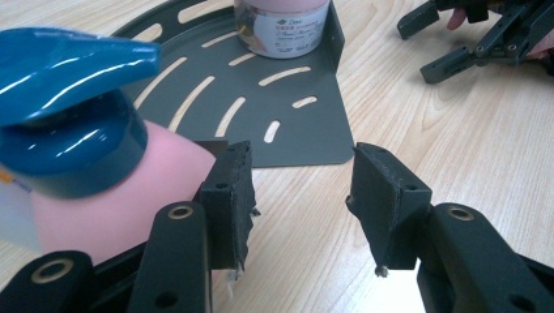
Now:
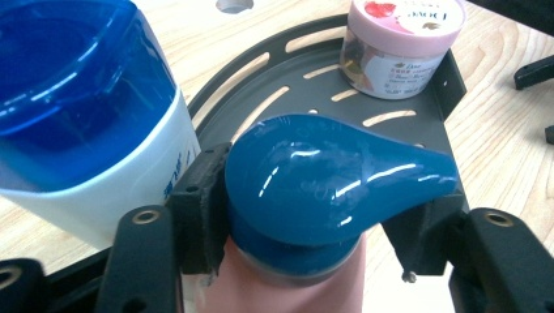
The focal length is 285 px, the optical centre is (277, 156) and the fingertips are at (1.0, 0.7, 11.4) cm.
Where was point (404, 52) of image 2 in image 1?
[282, 8]
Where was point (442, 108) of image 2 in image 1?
[333, 61]
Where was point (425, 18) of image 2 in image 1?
out of view
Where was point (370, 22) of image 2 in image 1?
out of view
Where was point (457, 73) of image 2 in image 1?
[337, 23]
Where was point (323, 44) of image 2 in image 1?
[218, 13]
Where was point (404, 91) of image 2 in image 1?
[296, 49]
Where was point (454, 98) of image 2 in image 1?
[339, 49]
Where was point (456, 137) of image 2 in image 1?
[347, 86]
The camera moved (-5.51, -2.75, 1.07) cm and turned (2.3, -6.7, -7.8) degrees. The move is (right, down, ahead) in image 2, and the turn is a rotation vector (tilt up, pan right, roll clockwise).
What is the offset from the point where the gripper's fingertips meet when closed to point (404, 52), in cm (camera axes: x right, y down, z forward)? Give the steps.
In image 1: (282, 8)
Lens distortion: small
Without the rotation = (282, 8) rotated by (-2.3, 6.7, 7.8) degrees = (334, 25)
Disparity in x = 334 - 404 = -70 px
Pixels from centre = 334 - 277 = 57 px
Depth = (focal length * move right - pixels from centre * move ahead) / disparity = (285 * (-5.51) - 57 * 1.07) / (-70) = (-1570.35 - 60.99) / (-70) = -1631.34 / (-70) = 23.3 cm
Right of the camera ≈ 10.5 cm
Down from the camera ≈ -8.6 cm
From the fingertips = (right, down, depth) - fingertips = (10.5, -8.6, 23.3) - (1.0, 0.7, 11.4) = (9.5, -9.3, 11.9) cm
Between the fingers? no
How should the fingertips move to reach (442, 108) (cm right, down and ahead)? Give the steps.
In image 1: (333, 61)
Lens distortion: small
Without the rotation = (333, 61) rotated by (-2.3, 6.7, 7.8) degrees = (380, 82)
Disparity in x = 380 - 442 = -62 px
Pixels from centre = 380 - 277 = 103 px
Depth = (focal length * move right - pixels from centre * move ahead) / disparity = (285 * (-5.51) - 103 * 1.07) / (-62) = (-1570.35 - 110.21) / (-62) = -1680.56 / (-62) = 27.1 cm
Right of the camera ≈ 15.9 cm
Down from the camera ≈ -4.6 cm
From the fingertips = (right, down, depth) - fingertips = (15.9, -4.6, 27.1) - (1.0, 0.7, 11.4) = (14.9, -5.3, 15.7) cm
Between the fingers? no
